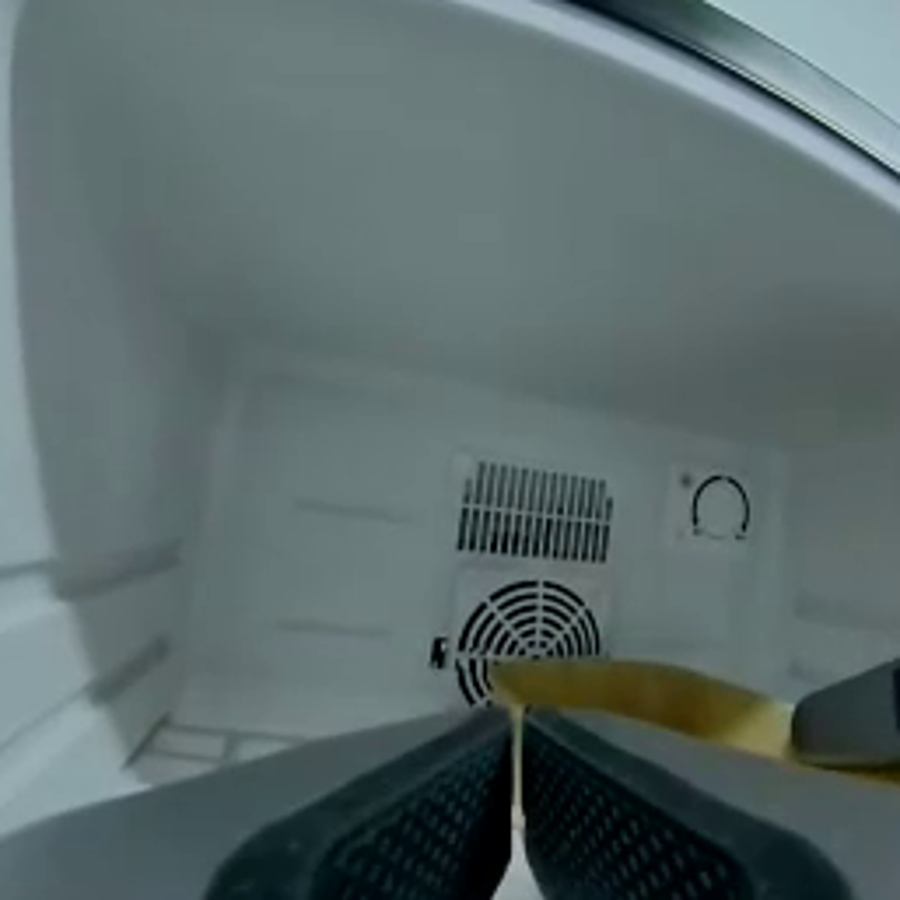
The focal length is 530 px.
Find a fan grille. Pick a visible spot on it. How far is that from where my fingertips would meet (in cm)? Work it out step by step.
Where the fingertips would meet: pixel (547, 683), depth ~ 11.0 cm
Fan grille: pixel (520, 621), depth ~ 27.7 cm
Forward = object depth - fingertip depth = 27.7 - 11.0 = 16.7 cm
Right of the fingertips ~ -0.3 cm
Down from the fingertips ~ 4.5 cm
Straight-line distance = sqrt(forward**2 + right**2 + down**2) = sqrt(16.7**2 + (-0.3)**2 + 4.5**2) = 17.3 cm
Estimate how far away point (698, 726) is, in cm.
20.4
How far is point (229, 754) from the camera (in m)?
0.207
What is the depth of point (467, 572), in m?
0.276
